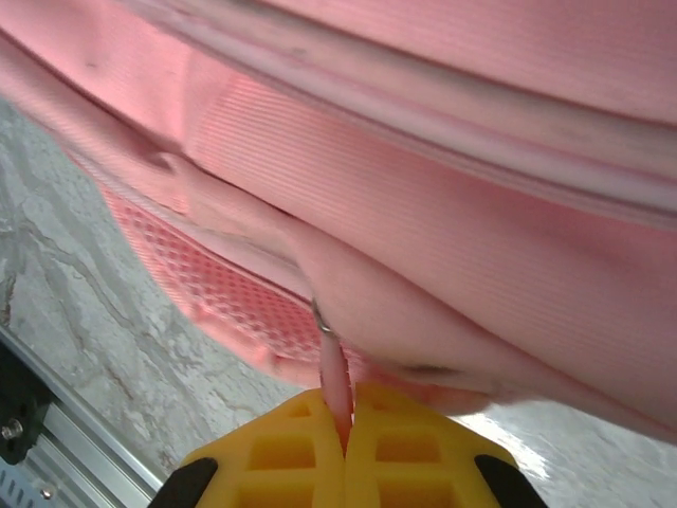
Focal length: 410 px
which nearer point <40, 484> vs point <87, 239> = point <87, 239>
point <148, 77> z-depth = 78 millimetres
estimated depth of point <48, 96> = 81 millimetres
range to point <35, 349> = 278 millimetres
